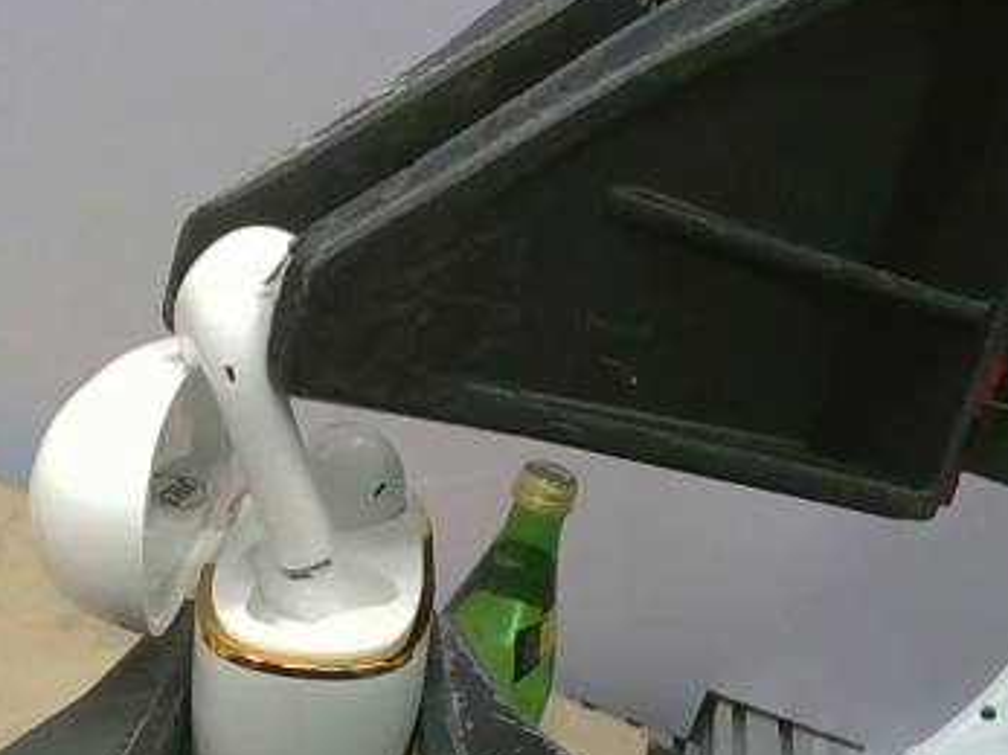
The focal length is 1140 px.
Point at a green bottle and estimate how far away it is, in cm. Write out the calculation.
Position in the image: (518, 579)
Endpoints: (466, 582), (556, 593)
Size in pixels = √((556 − 466)² + (593 − 582)²) = 91 px
True size ≈ 4.2 cm
Distance from the camera = focal length × true size ÷ size in pixels = 1140 × 4.2 ÷ 91 = 52.6 cm
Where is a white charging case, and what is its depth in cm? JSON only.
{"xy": [303, 741], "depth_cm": 9.9}
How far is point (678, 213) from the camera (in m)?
0.109
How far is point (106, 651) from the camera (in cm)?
62.3
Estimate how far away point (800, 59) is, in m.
0.113
